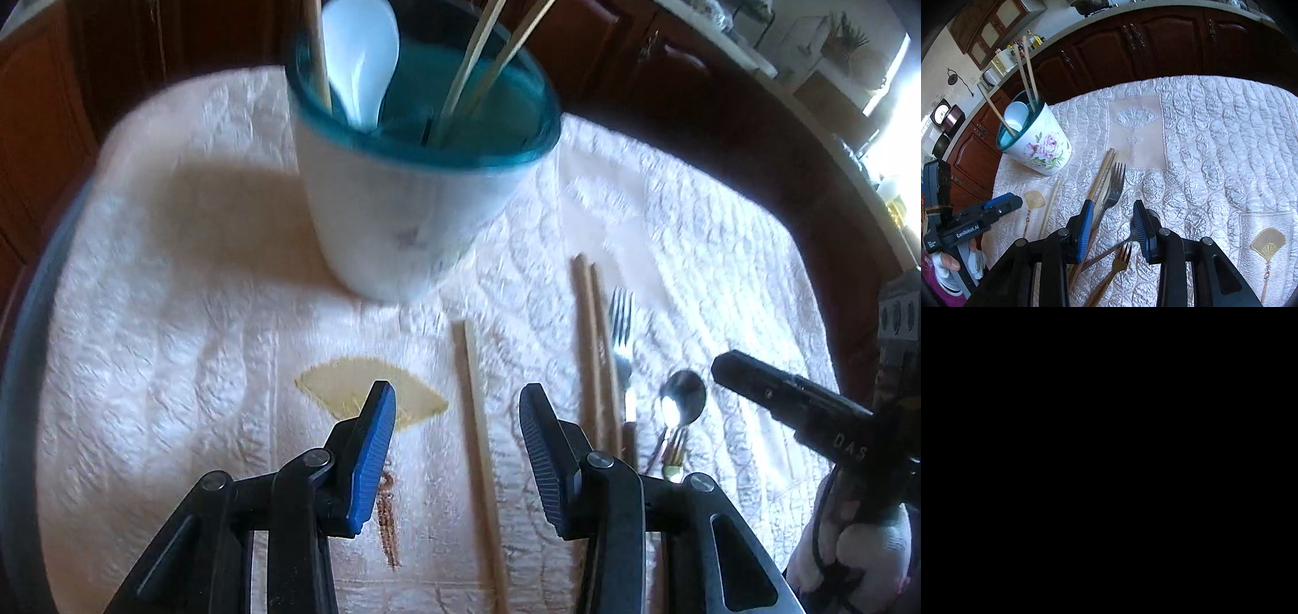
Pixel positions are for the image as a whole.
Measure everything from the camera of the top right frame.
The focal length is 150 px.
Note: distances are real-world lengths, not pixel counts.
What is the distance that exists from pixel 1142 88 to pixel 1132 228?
227mm

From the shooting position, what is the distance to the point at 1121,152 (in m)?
0.230

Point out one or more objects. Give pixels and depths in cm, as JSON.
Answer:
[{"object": "small gold fork", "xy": [1121, 260], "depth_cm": 14.9}, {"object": "white floral holder", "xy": [1043, 146], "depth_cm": 21.8}, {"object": "single chopstick", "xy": [1049, 208], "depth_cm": 23.1}, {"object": "cloth-covered table", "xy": [1216, 141], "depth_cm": 17.3}, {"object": "steel fork", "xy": [1115, 186], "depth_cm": 20.4}]

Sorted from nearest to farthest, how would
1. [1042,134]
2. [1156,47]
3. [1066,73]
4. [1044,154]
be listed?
1. [1042,134]
2. [1044,154]
3. [1156,47]
4. [1066,73]

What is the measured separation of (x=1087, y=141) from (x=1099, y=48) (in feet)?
2.295

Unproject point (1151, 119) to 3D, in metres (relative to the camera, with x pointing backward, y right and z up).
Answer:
(-0.230, 0.068, 0.081)

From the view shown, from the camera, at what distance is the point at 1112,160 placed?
0.759ft

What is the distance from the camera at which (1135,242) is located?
156 mm

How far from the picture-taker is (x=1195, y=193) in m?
0.156

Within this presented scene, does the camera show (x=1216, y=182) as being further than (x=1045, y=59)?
No

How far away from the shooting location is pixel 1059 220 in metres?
0.209

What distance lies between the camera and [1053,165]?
0.847ft

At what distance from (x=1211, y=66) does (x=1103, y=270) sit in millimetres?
956

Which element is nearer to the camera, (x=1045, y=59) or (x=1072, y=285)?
(x=1072, y=285)

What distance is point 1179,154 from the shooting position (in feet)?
0.621

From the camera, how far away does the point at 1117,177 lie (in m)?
0.210

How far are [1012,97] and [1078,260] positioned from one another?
1.484 m

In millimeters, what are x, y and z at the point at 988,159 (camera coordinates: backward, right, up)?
(-906, -1034, 69)
